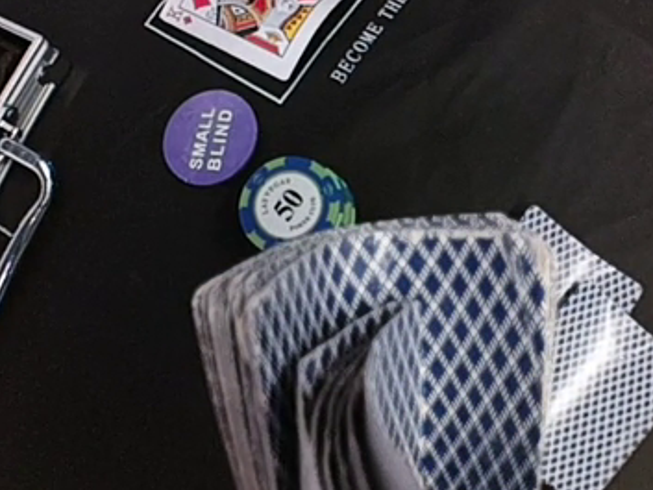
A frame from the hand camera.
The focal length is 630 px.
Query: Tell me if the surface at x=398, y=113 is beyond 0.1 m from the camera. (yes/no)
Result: yes
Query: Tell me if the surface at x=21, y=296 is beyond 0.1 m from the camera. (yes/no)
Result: yes
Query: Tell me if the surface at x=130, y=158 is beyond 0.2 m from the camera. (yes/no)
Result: yes
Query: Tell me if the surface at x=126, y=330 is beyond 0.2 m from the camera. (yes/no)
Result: yes
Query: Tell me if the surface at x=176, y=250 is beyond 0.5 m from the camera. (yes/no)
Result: no
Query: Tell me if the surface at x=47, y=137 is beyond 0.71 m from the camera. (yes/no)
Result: no
